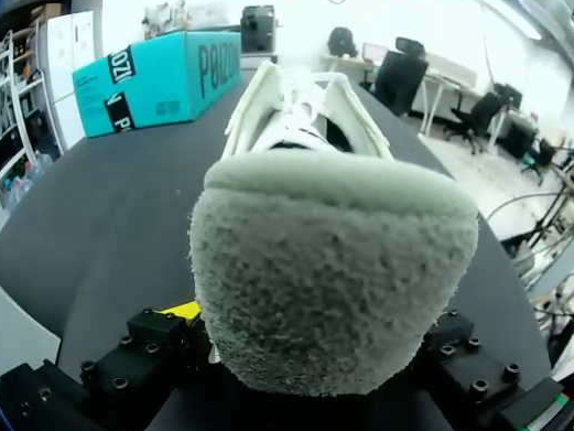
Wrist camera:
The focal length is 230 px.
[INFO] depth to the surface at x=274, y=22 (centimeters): 192.2
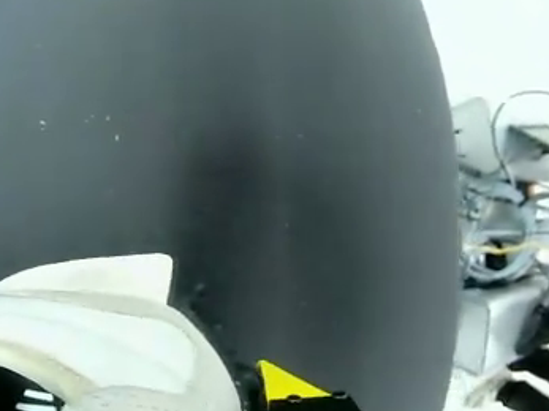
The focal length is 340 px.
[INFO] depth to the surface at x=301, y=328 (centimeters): 16.0
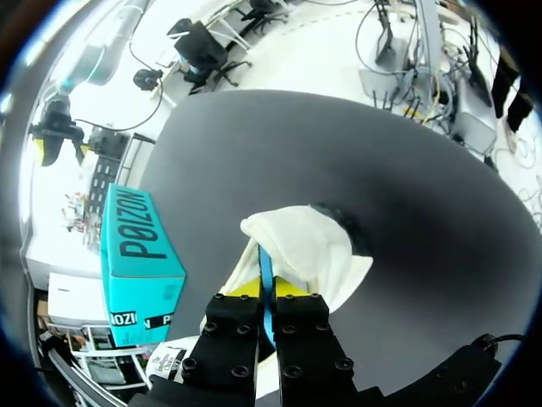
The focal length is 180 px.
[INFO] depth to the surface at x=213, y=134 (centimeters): 36.0
